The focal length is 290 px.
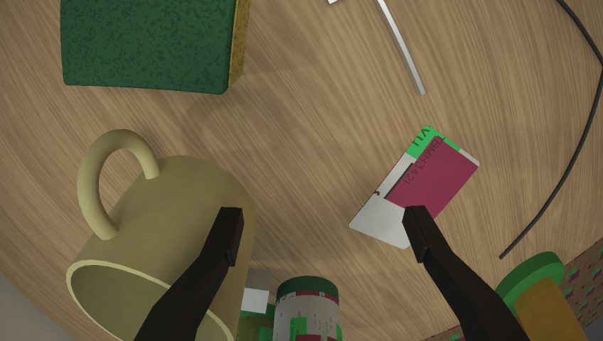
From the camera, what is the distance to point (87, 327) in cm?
31.9

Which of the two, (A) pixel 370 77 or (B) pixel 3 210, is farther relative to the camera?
(B) pixel 3 210

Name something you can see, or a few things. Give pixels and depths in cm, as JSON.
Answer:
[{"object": "hex key", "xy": [398, 42], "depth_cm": 13.3}, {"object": "card", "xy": [415, 184], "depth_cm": 17.9}, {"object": "sponge", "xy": [154, 43], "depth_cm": 10.2}, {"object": "mug", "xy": [155, 238], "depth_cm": 11.1}]

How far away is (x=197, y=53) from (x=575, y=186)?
0.301 m

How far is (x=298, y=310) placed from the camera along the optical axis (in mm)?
196

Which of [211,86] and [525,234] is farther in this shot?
[525,234]

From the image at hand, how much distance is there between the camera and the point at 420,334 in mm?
284

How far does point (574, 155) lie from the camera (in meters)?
0.162

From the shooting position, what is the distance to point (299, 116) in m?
0.158

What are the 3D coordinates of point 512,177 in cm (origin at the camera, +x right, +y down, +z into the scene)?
(15.4, 0.5, 17.6)

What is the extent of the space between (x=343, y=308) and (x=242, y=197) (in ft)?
0.503

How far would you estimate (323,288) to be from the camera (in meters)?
0.216

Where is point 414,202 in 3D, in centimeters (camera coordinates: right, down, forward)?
(7.6, 2.1, 18.6)

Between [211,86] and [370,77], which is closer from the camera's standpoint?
[211,86]

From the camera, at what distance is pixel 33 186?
187 mm

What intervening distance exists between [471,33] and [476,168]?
88 mm

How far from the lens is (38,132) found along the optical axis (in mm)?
161

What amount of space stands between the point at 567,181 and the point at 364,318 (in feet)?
0.753
